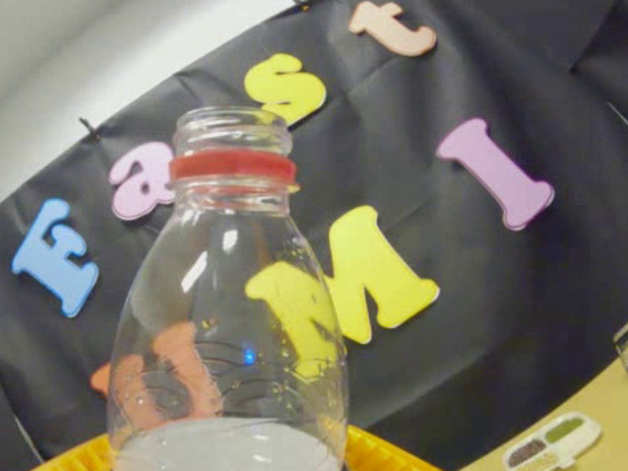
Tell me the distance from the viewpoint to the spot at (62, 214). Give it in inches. 42.6
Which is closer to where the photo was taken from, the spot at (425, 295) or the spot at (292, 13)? spot at (425, 295)
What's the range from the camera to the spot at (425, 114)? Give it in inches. 40.2
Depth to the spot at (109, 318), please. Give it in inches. 37.8
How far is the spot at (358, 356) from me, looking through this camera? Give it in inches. 33.3
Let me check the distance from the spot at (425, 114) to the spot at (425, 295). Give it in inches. 19.9
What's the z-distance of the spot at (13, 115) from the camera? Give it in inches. 58.0
